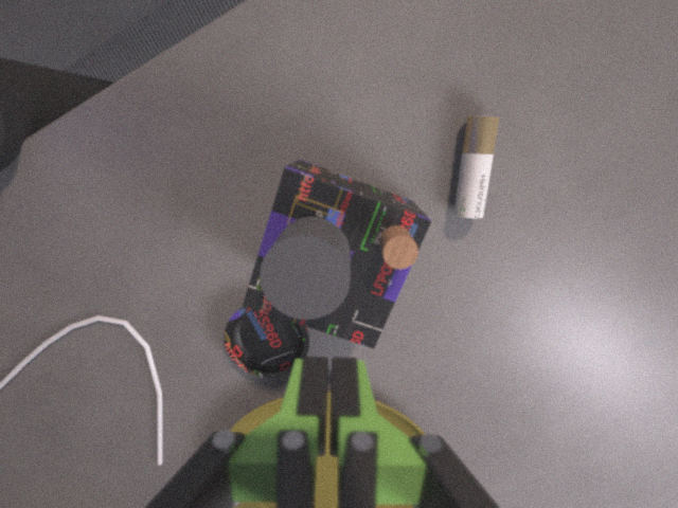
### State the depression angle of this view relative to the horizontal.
72 degrees.

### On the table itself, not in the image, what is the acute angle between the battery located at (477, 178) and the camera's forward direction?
2 degrees.

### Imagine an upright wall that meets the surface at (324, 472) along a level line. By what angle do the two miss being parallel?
90 degrees.

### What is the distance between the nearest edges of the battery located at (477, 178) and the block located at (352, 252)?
1.2 inches.

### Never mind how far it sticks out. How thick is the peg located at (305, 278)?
1.8 inches.

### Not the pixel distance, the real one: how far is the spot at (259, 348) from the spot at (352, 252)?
6.1 inches.

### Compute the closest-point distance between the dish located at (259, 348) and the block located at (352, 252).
0.8 inches.

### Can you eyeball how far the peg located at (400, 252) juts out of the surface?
0.9 inches.

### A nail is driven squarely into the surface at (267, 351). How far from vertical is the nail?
0 degrees.

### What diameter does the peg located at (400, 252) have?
0.8 inches.

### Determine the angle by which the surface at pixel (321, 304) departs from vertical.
90 degrees.

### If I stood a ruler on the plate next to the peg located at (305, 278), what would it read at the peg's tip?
1.6 inches.

